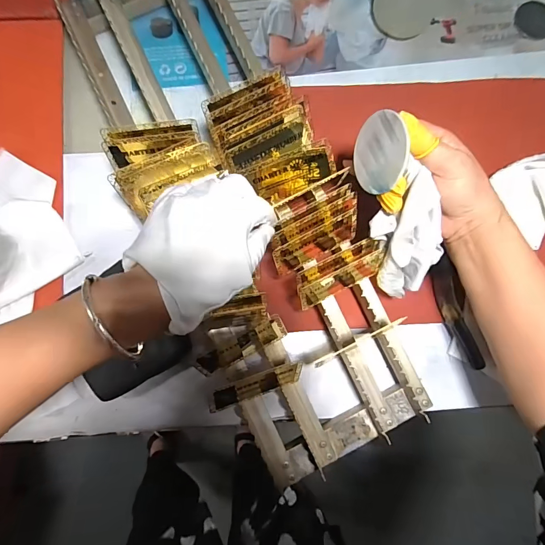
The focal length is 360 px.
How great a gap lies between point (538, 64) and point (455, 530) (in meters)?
1.30

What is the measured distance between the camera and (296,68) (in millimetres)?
433

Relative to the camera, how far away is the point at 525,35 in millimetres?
449

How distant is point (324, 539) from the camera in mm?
411

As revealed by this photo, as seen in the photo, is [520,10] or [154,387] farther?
[520,10]

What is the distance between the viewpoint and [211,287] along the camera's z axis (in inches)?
8.88

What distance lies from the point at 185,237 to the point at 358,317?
21.5cm

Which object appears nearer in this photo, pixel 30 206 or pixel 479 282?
pixel 479 282

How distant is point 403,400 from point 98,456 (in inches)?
48.91

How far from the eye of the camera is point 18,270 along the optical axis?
1.212ft

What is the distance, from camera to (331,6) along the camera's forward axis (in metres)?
0.44

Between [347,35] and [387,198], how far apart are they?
0.27 m

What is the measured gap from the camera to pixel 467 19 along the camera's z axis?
44.9 centimetres

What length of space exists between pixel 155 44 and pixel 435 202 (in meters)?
0.37

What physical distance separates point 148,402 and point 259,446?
0.12 m

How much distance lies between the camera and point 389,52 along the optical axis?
0.44m

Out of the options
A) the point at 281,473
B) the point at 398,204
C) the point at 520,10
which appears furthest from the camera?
the point at 520,10

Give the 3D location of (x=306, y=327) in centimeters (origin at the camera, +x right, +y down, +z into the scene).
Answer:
(3.6, 5.9, 38.3)

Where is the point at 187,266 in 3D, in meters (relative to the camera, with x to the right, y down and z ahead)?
(-0.052, -0.004, 0.218)

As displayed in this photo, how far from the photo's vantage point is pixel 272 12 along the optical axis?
0.44m

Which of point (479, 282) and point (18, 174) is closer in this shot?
point (479, 282)

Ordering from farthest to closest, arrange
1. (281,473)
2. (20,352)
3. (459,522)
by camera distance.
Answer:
(459,522)
(281,473)
(20,352)

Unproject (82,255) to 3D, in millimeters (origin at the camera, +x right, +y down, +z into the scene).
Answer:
(-207, -19, 391)
